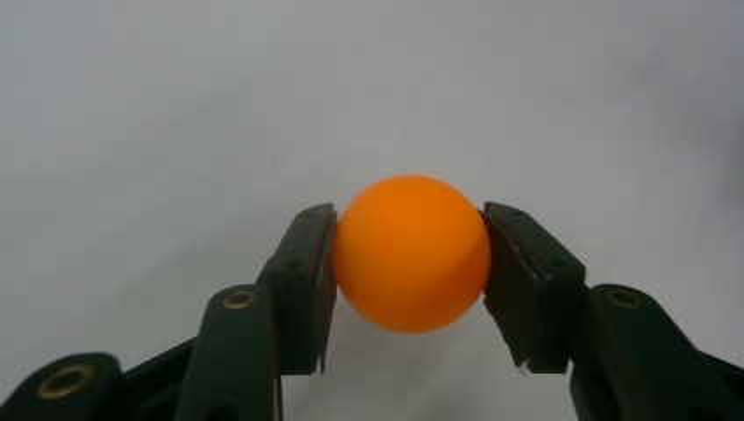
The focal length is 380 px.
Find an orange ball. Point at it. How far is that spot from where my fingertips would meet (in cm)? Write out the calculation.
Where the fingertips would meet: pixel (404, 236), depth ~ 11.4 cm
Orange ball: pixel (411, 248), depth ~ 7.1 cm
Ahead = object depth - fingertip depth = 7.1 - 11.4 = -4.3 cm
Right of the fingertips ~ -0.2 cm
Down from the fingertips ~ 0.0 cm
Straight-line distance = sqrt(ahead**2 + right**2 + down**2) = sqrt((-4.3)**2 + (-0.2)**2 + 0.0**2) = 4.3 cm
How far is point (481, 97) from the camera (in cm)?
21.0
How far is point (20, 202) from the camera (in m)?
0.136
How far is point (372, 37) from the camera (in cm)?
21.5
